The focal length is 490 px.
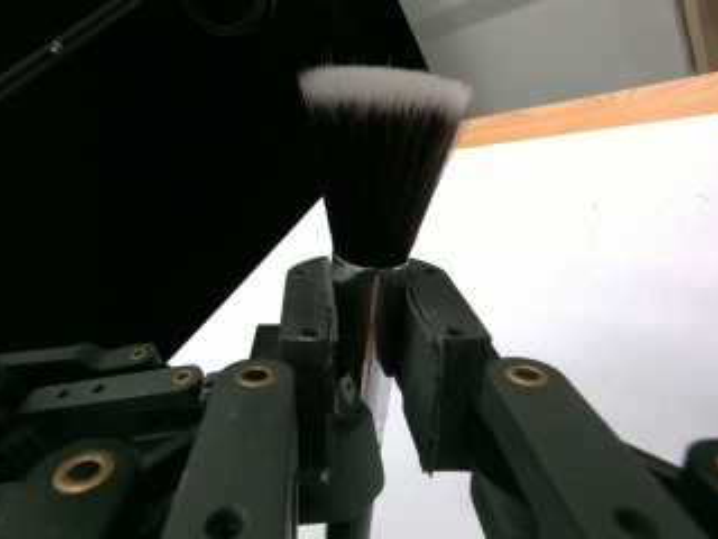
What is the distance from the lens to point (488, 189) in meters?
0.444

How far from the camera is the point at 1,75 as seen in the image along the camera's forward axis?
3.039 ft

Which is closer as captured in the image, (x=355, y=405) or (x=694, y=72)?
(x=355, y=405)

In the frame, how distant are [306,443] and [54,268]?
116.3cm

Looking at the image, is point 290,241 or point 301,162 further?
point 301,162

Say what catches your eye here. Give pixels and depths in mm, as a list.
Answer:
- makeup brush (382,169): 77 mm

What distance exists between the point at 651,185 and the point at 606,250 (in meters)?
0.063

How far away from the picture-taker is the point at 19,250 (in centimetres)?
97.7

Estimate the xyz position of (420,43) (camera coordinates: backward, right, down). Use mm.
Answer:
(-1660, 205, -761)

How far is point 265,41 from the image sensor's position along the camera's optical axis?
55.91 inches

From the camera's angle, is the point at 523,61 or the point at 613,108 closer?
the point at 613,108

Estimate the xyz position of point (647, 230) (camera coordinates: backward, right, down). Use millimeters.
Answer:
(-316, 178, -24)

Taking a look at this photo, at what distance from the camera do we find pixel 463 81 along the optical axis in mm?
1687

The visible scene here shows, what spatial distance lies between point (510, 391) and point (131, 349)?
11.2 cm

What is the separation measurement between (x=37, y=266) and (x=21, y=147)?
252mm

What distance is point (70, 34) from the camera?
0.996m

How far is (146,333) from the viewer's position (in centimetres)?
118.2

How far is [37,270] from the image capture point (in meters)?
1.007
